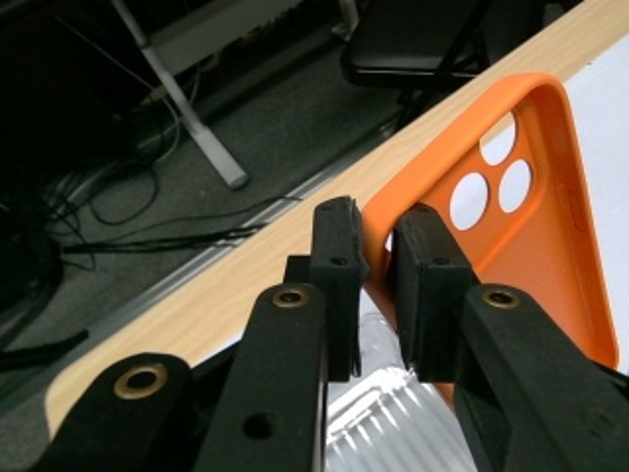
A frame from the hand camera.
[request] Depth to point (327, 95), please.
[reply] The depth is 5.2 feet.
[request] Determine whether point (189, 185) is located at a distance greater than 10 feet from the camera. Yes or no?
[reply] no
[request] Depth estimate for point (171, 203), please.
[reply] Roughly 4.9 feet.
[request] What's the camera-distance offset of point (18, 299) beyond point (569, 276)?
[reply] That's about 3.8 feet.
